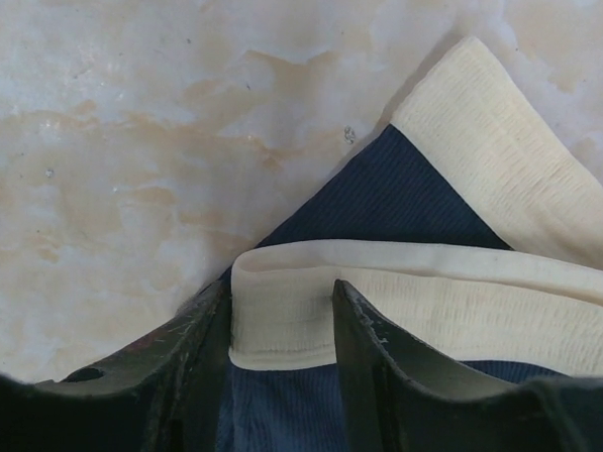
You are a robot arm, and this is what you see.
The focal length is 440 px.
Operator: Checking: how far is pixel x=565, y=202 from my camera right now in m? No need to be exact.
Robot: 0.15 m
Operator: Estimate the real-world distance between pixel x=398, y=339 and pixel x=565, y=202. Report lengths in m. No need to be exact.
Robot: 0.09 m
Operator: Work out which of pixel x=124, y=365 and pixel x=494, y=141 is closer to the camera.
Robot: pixel x=124, y=365
Operator: Report the depth value at pixel x=398, y=339. Report lengths in m. No need to be exact.
Robot: 0.09 m
Operator: Estimate depth: pixel x=458, y=105. Report lengths in m. No need to be exact.
Robot: 0.14 m
Operator: Range to pixel x=410, y=57 in m? No need to be exact.
Robot: 0.14 m
Operator: Let me check the distance from pixel x=410, y=57 to pixel x=494, y=141. Report lengths in m. No need to be exact.
Robot: 0.04 m
Operator: Camera distance of pixel x=464, y=162 in m? No need to be exact.
Robot: 0.15 m
